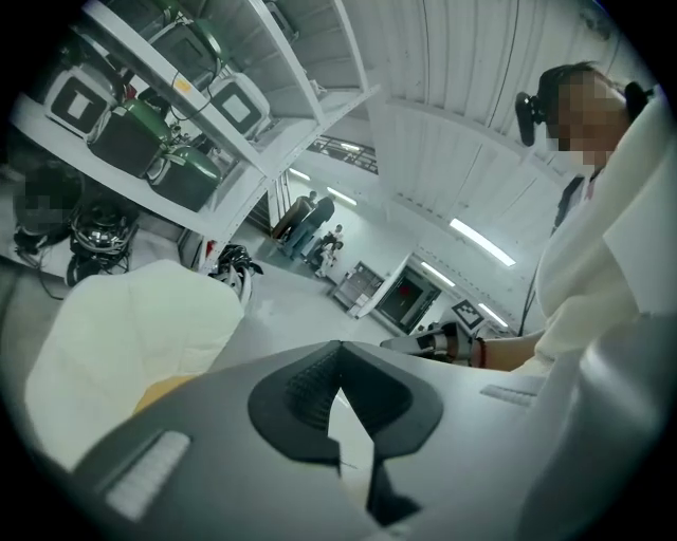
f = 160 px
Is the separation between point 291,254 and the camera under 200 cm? No
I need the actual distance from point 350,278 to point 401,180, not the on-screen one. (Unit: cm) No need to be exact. Approximately 251 cm
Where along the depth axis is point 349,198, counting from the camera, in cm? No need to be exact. Approximately 436 cm
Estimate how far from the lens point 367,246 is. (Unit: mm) Approximately 4165 mm
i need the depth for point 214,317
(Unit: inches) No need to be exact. Approximately 19 in
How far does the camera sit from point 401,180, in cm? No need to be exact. Approximately 268 cm
